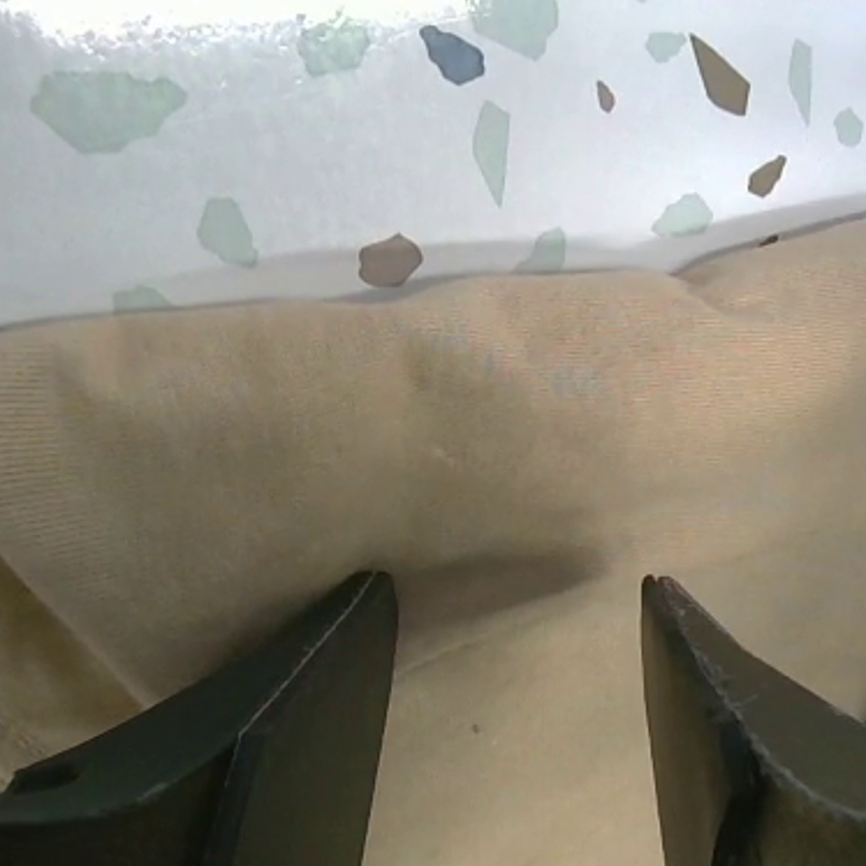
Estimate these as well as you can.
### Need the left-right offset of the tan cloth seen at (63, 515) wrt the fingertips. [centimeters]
5.1 cm to the left

